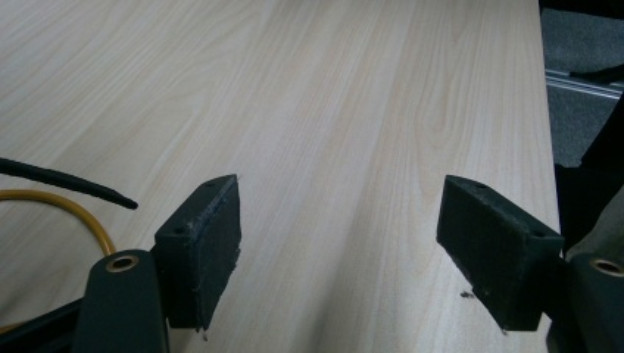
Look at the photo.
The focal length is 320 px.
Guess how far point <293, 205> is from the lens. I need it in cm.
17.8 centimeters
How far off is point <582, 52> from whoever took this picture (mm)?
1353 millimeters
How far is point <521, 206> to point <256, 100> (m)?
0.176 meters
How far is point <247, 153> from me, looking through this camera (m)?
0.198 meters
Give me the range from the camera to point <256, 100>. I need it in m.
0.222 meters
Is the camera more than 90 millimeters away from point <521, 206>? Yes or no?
yes
